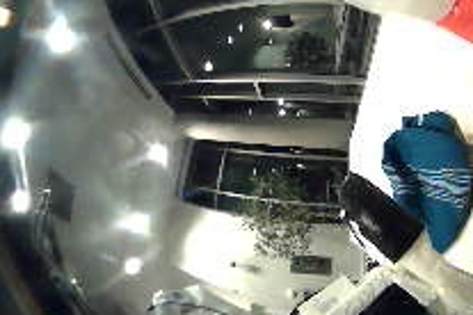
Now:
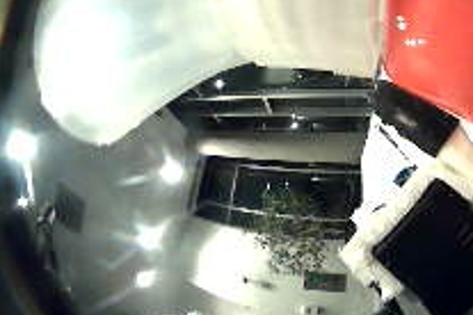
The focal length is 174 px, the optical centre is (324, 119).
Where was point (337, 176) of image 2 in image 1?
[321, 163]
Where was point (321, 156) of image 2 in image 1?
[307, 142]
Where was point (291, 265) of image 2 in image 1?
[278, 247]
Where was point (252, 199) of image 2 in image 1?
[239, 184]
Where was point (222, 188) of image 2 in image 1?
[209, 172]
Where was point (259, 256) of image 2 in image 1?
[246, 239]
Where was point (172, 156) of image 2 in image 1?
[160, 140]
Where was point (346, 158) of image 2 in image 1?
[331, 144]
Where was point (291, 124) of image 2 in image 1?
[279, 109]
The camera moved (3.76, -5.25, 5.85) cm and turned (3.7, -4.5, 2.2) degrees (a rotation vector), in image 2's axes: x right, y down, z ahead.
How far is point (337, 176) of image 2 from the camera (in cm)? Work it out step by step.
Same point in image 1: (321, 163)
Lens distortion: small
Corrected for the turn = (321, 163) rotated by (-3.7, 4.5, -2.2) degrees = (337, 175)
Disparity in y = 175 − 176 = -1 px, too small to triangulate
Depth ≈ 406.5 cm
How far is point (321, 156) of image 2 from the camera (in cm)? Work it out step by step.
Same point in image 1: (307, 142)
Lens distortion: small
Corrected for the turn = (307, 142) rotated by (-3.7, 4.5, -2.2) degrees = (322, 154)
Disparity in y = 154 − 156 = -2 px, too small to triangulate
Depth ≈ 307.4 cm
